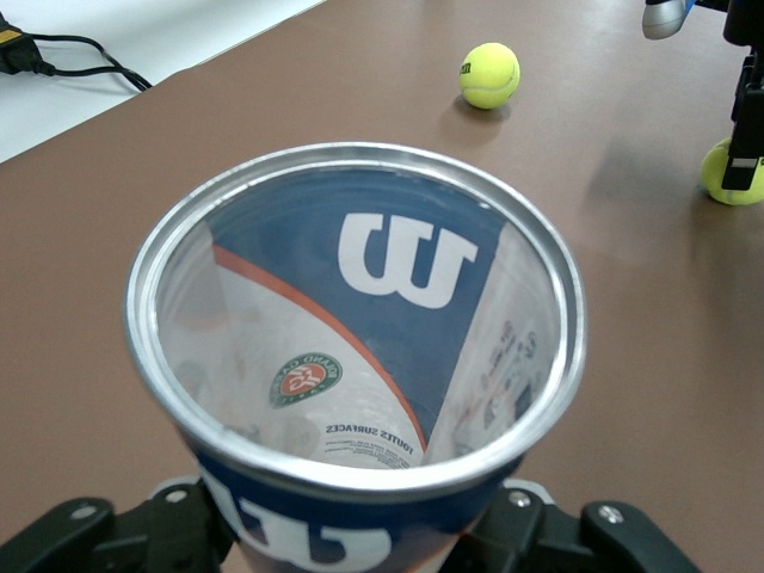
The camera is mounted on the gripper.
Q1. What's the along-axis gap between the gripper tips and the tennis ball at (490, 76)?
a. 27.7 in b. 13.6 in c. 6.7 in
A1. b

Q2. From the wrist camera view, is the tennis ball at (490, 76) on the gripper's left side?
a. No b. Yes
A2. a

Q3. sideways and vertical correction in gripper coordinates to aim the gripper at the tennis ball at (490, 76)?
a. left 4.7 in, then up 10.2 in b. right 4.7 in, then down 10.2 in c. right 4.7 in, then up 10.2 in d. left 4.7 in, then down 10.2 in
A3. c

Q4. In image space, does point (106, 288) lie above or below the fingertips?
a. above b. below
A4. a

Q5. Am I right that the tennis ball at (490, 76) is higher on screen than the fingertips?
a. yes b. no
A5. a

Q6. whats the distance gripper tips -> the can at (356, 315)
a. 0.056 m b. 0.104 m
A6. a

